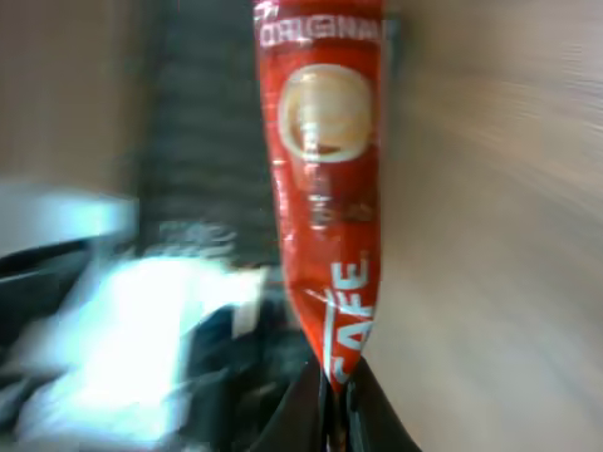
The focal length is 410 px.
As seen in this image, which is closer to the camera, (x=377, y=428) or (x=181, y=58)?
(x=377, y=428)

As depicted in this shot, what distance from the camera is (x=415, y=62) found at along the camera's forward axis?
359mm

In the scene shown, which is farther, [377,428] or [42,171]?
[42,171]

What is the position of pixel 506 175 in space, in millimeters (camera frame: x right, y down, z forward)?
(118, -29, 224)

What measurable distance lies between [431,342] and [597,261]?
13.3 cm

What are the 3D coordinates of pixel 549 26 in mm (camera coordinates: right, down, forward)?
(134, -108, 208)

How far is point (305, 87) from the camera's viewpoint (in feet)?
0.227

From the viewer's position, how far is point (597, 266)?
0.162m

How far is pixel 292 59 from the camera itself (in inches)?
2.74

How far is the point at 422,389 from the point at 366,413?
0.239 metres

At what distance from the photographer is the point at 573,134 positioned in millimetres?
184

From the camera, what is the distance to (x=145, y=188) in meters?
0.478

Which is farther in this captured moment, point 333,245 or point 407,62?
point 407,62

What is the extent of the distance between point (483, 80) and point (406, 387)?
0.224 m

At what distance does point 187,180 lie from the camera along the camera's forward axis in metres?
0.475

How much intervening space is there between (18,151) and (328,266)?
1008 mm

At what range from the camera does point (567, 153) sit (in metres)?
0.185
